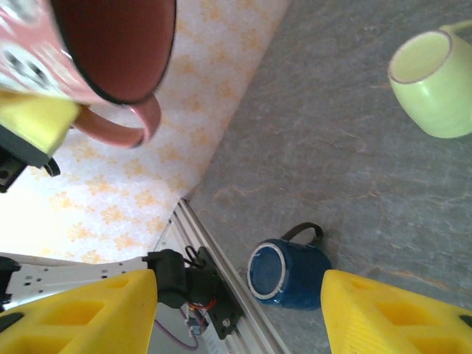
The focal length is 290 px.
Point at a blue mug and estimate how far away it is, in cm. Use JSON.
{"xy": [287, 269], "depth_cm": 34.6}
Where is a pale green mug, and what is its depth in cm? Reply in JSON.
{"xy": [435, 81], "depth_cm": 26.3}
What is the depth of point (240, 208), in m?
0.59
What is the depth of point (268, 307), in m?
0.46
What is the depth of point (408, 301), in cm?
7.0
